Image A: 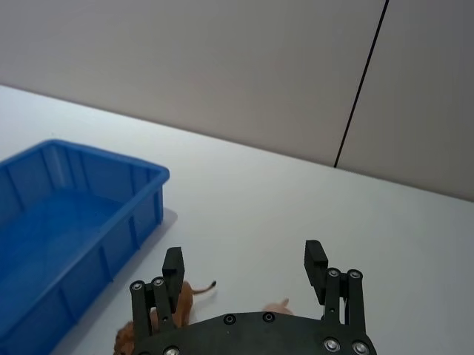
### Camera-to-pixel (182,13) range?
49.4 cm

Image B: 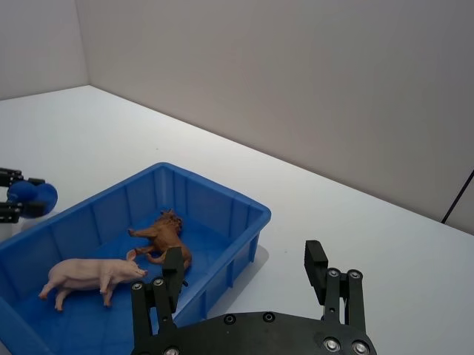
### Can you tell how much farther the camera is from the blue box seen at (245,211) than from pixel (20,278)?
7.9 cm

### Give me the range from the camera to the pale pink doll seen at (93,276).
28.9 cm

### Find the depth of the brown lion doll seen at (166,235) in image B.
35.0 cm

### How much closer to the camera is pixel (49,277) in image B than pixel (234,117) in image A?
27.5 cm

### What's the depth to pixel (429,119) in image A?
43.9 cm

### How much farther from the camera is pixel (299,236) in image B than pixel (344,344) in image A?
30.9 cm

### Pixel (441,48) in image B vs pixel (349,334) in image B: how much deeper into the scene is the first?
27.9 cm

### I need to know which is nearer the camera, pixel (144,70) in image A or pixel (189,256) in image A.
pixel (189,256) in image A

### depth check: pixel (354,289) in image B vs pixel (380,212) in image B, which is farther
pixel (380,212) in image B

